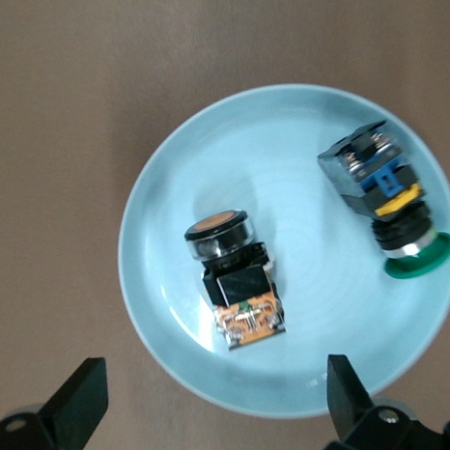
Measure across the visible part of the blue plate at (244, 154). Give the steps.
Real size ≈ 18.4 cm
Opposite edges: (130, 315), (448, 184)
Size in pixels = √((448 - 130)² + (315 - 184)²) = 344 px
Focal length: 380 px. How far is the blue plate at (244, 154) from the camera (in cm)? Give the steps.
Depth = focal length · real size / size in pixels = 380 · 18.4 / 344 = 20.3 cm
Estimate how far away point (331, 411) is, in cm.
14.2
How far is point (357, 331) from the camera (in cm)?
22.9
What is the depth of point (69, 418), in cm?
11.9
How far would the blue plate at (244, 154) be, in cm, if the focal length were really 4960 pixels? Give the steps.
Depth = focal length · real size / size in pixels = 4960 · 18.4 / 344 = 265.3 cm
